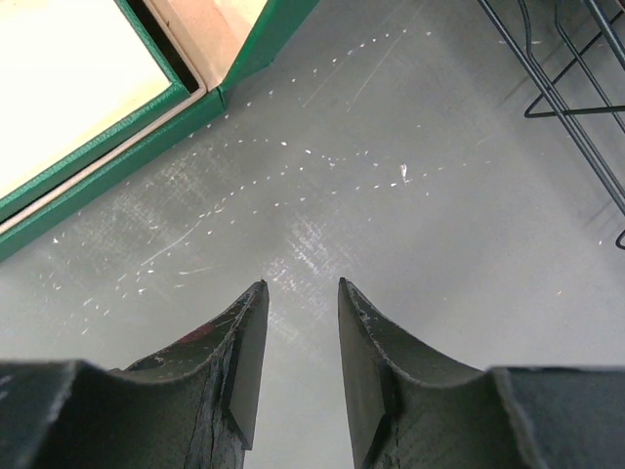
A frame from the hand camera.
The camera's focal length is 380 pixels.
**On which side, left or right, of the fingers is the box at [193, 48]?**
Easy: left.

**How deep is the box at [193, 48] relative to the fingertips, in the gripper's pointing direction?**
Approximately 8.7cm.

